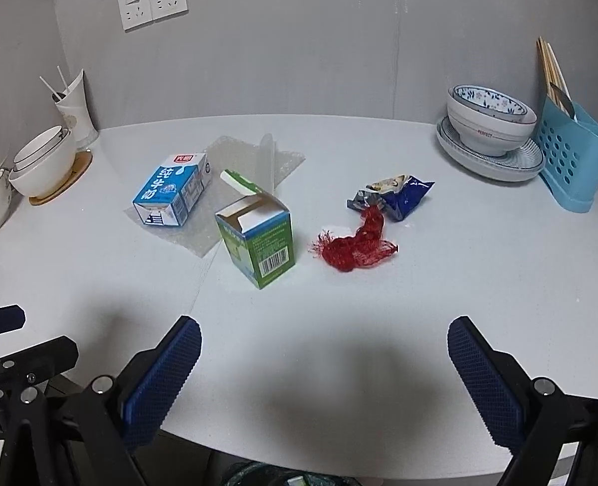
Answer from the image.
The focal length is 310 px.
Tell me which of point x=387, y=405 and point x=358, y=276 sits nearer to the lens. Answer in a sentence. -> In this photo, of point x=387, y=405 and point x=358, y=276, the one closer to the camera is point x=387, y=405.
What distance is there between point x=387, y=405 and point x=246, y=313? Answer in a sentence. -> In the real scene, point x=387, y=405 and point x=246, y=313 are separated by 151 millimeters, point to point.
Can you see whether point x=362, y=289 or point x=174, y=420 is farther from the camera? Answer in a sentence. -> For point x=362, y=289 versus point x=174, y=420, the deeper object is point x=362, y=289.
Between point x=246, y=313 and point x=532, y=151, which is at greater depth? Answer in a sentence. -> Looking at point x=246, y=313 and point x=532, y=151, the one further back is point x=532, y=151.
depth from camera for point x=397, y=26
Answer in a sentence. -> Looking through the camera, point x=397, y=26 is about 387 millimeters away.
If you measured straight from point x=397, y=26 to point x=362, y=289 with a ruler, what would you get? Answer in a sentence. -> The segment joining point x=397, y=26 and point x=362, y=289 has a length of 416 millimeters.
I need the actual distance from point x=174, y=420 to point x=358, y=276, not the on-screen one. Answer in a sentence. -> The segment joining point x=174, y=420 and point x=358, y=276 has a length of 221 millimeters.
